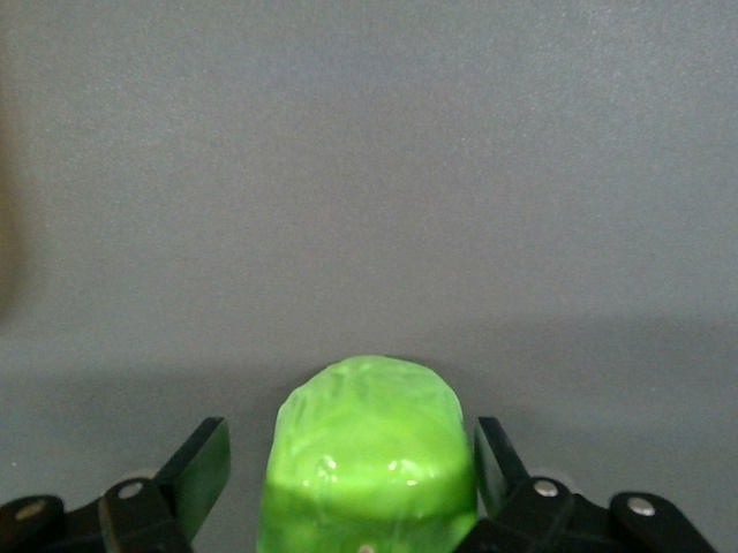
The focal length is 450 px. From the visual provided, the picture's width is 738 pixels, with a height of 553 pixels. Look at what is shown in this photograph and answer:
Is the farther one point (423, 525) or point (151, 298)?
point (151, 298)

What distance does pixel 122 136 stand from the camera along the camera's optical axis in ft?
0.544

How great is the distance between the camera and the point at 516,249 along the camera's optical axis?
17.0cm

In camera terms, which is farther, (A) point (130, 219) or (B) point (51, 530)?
(A) point (130, 219)

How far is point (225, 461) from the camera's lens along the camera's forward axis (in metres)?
0.148

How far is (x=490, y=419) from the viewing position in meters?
0.144

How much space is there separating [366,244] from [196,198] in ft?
0.218

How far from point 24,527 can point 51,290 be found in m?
0.105

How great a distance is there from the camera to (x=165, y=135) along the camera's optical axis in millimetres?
166

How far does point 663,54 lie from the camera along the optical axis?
162 mm

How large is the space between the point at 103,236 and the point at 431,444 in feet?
0.467

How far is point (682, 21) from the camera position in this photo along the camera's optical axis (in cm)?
16.1

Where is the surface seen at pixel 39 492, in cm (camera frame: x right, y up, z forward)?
(-13.6, -8.8, 18.1)

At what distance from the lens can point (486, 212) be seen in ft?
0.552

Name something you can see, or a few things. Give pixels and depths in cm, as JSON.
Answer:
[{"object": "bright green round apple", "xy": [370, 455], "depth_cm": 12.4}]

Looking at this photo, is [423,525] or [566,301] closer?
[423,525]

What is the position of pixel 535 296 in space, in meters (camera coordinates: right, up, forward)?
(0.063, -0.007, 0.172)

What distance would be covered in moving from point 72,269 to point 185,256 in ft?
0.146
